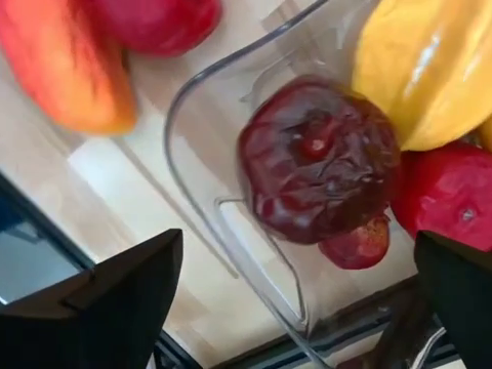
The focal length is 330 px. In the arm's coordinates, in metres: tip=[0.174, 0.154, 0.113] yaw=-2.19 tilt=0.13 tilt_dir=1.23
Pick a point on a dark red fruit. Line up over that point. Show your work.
Dark red fruit: at (318, 159)
Where the gripper would land: (304, 207)
Error right in the picture: about 0.004 m
Error up in the picture: about 0.019 m
Picture right, in the arm's axes = (cos(yaw), sin(yaw)) = (cos(-2.19), sin(-2.19)) = (-0.580, -0.814)
Picture up, in the arm's axes = (-sin(yaw), cos(yaw)) = (0.814, -0.580)
Move = error right * picture right + error up * picture up = 0.004 * (-0.580, -0.814) + 0.019 * (0.814, -0.580) = (0.013, -0.014) m
New position = tip + move = (0.174, 0.154) + (0.013, -0.014) = (0.187, 0.140) m
Distance to move = sqrt(0.013^2 + (-0.014)^2) = 0.019 m
Lined up to begin with (within 0.02 m)? 0.019 < 0.02, so yes
